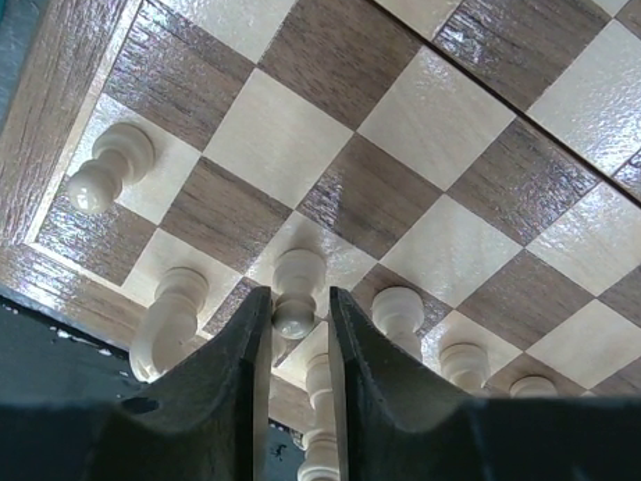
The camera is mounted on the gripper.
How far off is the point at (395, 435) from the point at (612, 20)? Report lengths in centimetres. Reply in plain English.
11.6 centimeters or so.
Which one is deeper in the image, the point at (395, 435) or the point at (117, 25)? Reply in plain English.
the point at (117, 25)
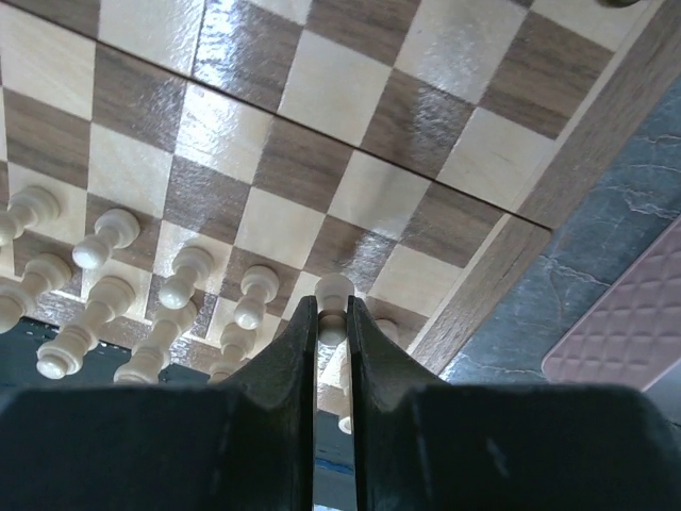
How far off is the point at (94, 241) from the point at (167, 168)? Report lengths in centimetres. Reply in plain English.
3.8 centimeters or so.
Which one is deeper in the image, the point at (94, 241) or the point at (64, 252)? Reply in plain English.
the point at (64, 252)
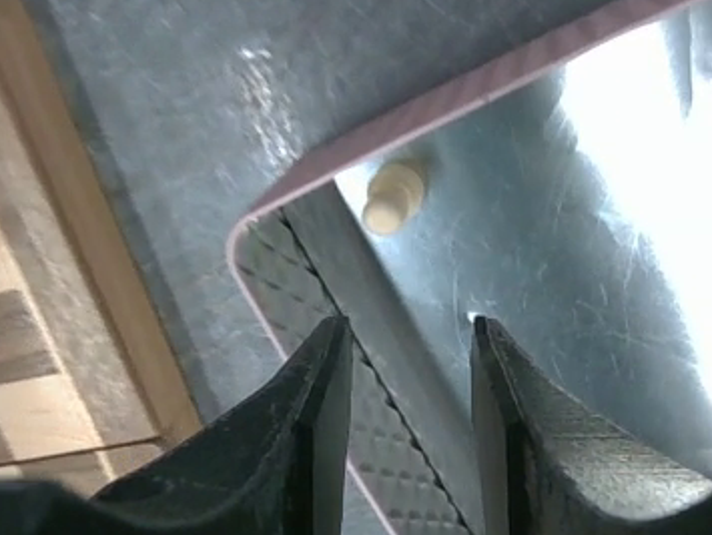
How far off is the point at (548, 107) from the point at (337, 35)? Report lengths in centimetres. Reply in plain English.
6.2 centimeters or so.
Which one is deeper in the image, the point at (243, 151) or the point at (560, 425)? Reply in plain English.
the point at (243, 151)
